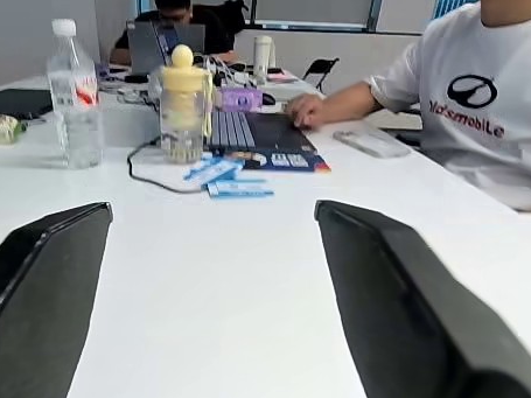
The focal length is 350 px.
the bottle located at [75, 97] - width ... 7.0 cm
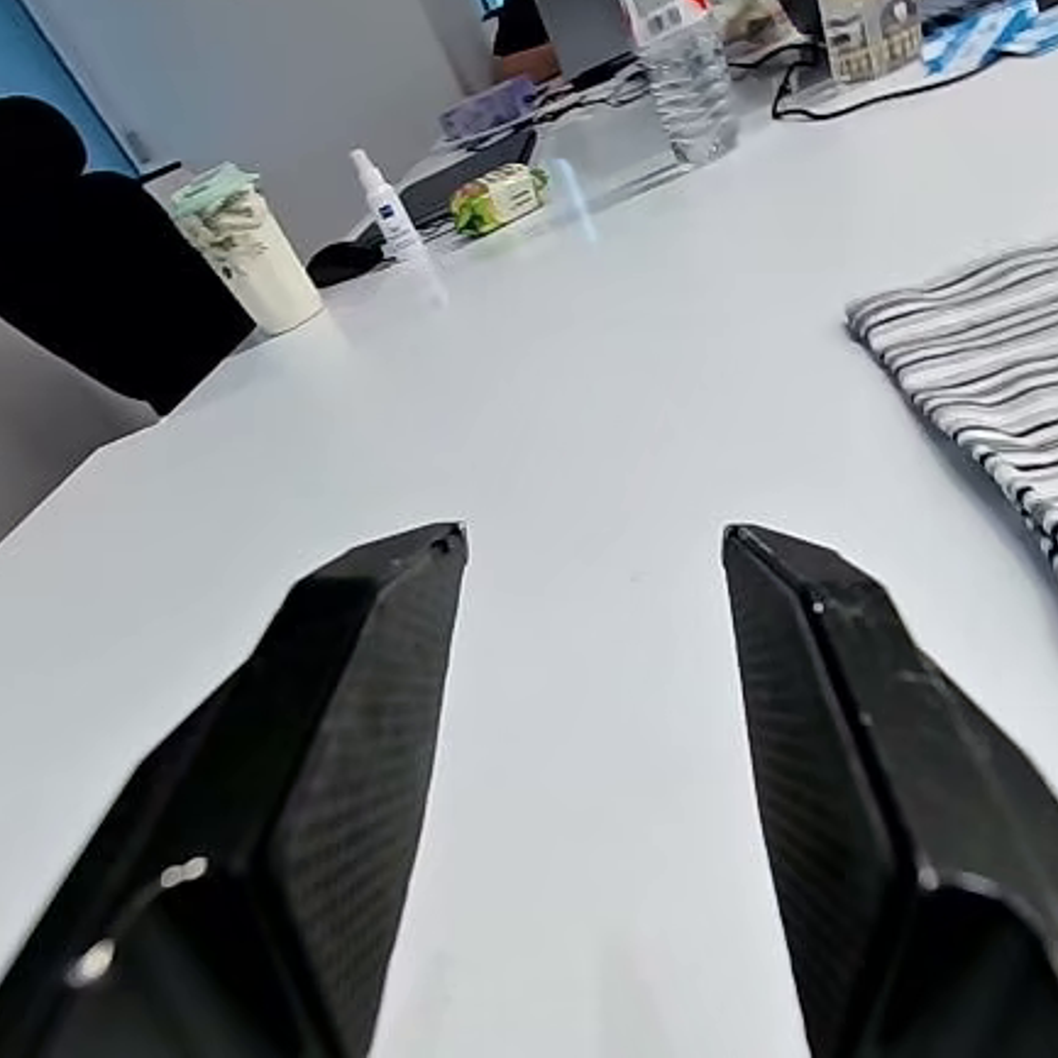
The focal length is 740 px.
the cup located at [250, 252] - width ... 7.8 cm
